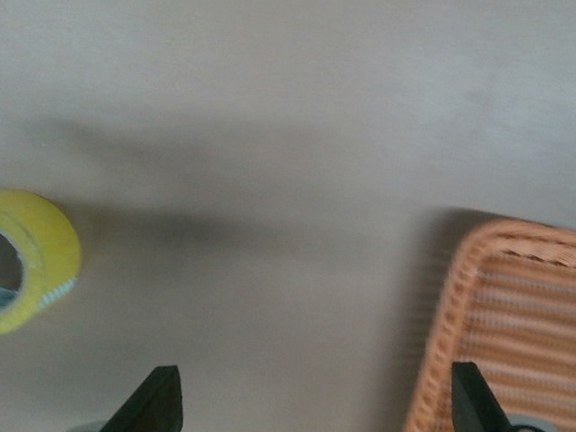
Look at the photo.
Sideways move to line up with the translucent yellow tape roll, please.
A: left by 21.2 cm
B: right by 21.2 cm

A

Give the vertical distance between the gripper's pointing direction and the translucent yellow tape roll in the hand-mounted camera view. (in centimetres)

Up by 1.7 cm

